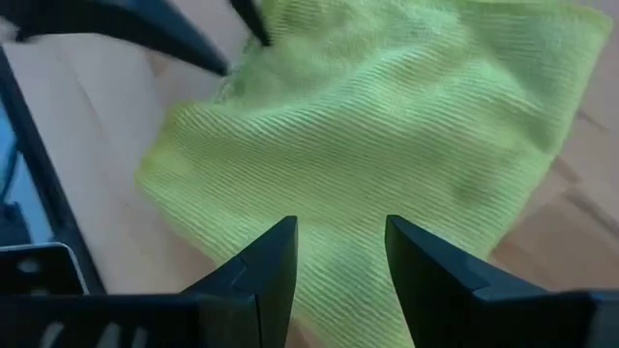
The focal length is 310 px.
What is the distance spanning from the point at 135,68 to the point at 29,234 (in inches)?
4.69

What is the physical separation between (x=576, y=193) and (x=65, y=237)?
269 mm

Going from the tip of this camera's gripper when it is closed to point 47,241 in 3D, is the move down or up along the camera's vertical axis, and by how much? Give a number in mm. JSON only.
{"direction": "down", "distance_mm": 22}

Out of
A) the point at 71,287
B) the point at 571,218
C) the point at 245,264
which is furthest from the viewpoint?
the point at 71,287

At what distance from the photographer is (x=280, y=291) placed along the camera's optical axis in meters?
0.075

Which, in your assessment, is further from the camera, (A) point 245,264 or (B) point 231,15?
(B) point 231,15

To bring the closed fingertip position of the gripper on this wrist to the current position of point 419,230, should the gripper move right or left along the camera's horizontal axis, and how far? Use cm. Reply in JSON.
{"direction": "right", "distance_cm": 2.0}

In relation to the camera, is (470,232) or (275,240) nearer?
(275,240)

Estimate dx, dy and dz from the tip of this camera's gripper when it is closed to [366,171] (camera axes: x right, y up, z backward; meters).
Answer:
(0.011, 0.020, -0.020)

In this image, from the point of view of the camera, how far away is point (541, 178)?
119mm

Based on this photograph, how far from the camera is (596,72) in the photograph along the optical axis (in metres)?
0.119

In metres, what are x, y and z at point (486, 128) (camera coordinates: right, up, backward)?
(0.067, 0.018, -0.122)

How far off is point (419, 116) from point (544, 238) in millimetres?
66

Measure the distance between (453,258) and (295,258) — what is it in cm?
4.4

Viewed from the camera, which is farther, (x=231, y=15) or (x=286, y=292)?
(x=231, y=15)

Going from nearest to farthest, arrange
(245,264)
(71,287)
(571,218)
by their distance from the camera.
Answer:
1. (245,264)
2. (571,218)
3. (71,287)

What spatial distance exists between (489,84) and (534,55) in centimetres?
2.0

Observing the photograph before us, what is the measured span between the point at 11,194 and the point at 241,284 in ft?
0.751

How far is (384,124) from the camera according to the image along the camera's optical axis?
0.414 ft

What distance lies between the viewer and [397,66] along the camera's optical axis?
0.132m

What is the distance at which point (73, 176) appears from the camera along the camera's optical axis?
0.679 ft

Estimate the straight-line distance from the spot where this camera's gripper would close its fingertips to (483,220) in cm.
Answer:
5.5

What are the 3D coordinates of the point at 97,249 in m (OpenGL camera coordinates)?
(-0.133, -0.046, -0.191)

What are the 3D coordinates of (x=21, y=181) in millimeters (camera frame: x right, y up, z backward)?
(-202, -4, -215)

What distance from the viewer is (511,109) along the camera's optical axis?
0.123 meters

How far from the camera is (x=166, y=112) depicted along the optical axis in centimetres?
18.6

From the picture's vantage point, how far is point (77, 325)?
0.036m
